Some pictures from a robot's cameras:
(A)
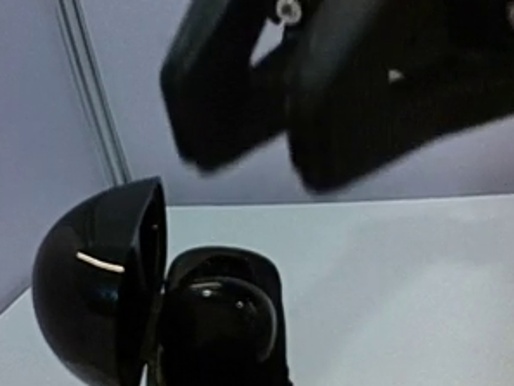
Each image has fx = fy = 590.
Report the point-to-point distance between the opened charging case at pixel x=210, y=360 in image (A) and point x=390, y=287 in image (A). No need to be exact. 586 millimetres
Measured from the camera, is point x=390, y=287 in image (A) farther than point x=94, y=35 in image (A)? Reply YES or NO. NO
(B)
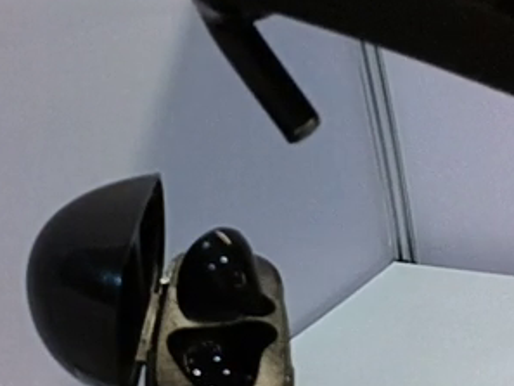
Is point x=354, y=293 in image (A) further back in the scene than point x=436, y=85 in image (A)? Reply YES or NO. YES
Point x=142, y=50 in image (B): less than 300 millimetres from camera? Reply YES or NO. NO
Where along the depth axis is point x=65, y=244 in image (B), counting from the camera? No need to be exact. 77 millimetres
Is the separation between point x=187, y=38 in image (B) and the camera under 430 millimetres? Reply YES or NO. NO
